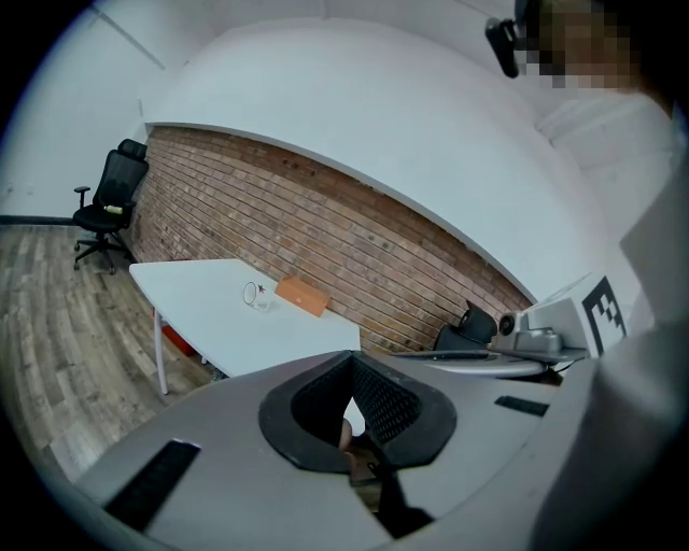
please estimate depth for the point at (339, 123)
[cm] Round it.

61 centimeters.

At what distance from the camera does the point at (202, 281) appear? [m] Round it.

0.46 meters.

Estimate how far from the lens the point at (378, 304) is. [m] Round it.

0.84 meters.

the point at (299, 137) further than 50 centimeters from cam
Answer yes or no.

Yes.

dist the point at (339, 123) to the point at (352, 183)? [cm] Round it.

31 centimeters.

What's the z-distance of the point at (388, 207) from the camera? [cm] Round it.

79 centimeters.

